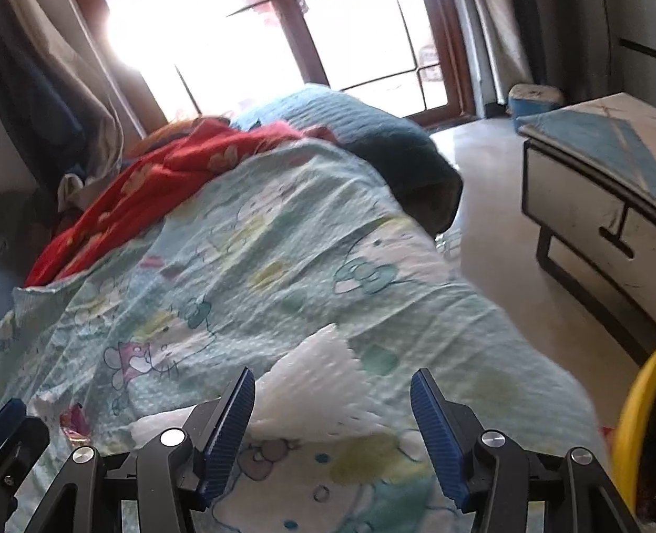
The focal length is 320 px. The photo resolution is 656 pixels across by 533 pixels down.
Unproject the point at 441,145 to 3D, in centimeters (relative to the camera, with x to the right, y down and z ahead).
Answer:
(59.4, -65.1, 156.1)

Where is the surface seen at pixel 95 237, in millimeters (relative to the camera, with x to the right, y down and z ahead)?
(-437, -66, 494)

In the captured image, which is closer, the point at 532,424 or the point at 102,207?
the point at 532,424

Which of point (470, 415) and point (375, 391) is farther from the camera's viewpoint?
point (375, 391)

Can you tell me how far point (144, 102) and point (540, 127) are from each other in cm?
156.6

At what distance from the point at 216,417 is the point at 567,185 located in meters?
0.782

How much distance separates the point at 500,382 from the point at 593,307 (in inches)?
32.28

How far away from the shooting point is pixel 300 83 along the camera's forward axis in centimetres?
145.9

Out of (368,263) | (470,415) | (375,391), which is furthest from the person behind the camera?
(368,263)

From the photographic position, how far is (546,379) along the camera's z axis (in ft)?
0.457

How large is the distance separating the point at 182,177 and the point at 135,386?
323 mm

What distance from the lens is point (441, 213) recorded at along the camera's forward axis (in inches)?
29.43

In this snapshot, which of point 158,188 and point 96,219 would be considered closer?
point 158,188

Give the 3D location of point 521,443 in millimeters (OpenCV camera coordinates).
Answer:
(93, 82, 116)

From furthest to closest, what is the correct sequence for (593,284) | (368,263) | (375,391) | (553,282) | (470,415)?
(553,282)
(593,284)
(368,263)
(375,391)
(470,415)

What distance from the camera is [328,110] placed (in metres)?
0.838

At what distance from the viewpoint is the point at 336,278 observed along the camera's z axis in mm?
235

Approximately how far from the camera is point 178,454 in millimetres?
64

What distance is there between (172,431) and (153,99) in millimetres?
1644

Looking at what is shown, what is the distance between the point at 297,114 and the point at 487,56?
49.70 inches

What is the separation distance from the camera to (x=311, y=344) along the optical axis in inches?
6.12

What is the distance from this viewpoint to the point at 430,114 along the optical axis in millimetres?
1710

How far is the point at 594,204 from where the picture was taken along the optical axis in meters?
0.508
